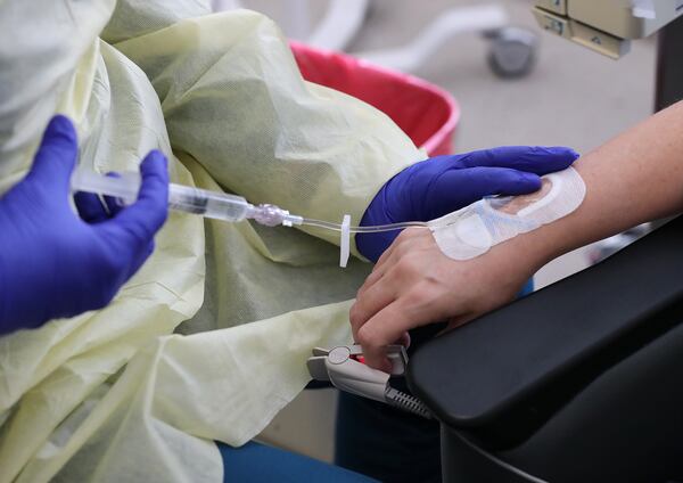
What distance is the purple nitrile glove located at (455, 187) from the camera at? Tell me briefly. I'd estimate 97.3 centimeters.
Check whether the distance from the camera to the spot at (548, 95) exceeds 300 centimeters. no
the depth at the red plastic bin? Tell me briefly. Somewhere near 161.7 centimeters.
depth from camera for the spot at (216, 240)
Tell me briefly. 103.1 centimeters, roughly.
